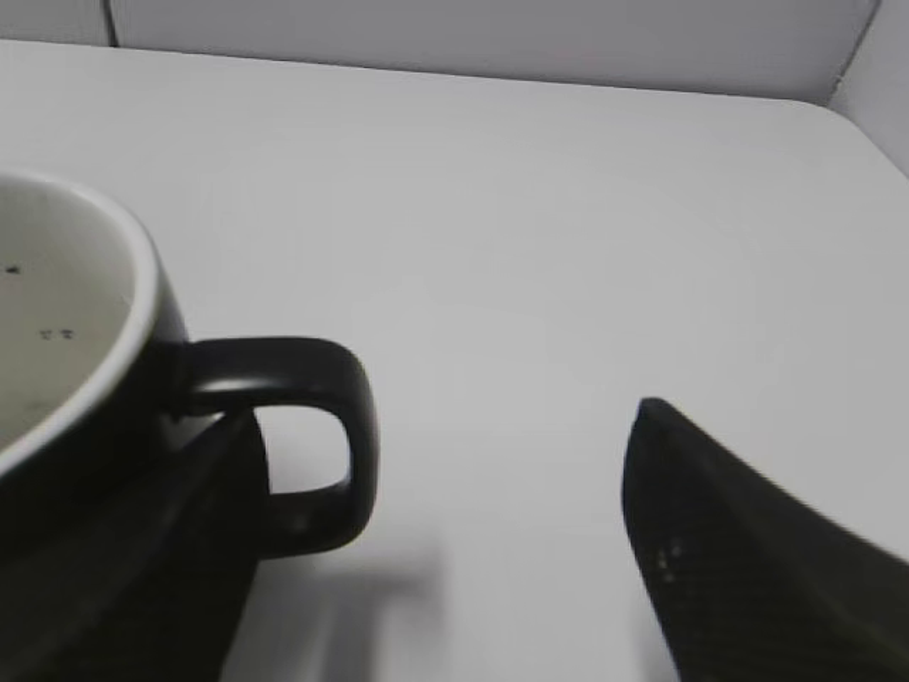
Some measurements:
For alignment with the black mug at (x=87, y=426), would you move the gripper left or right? left
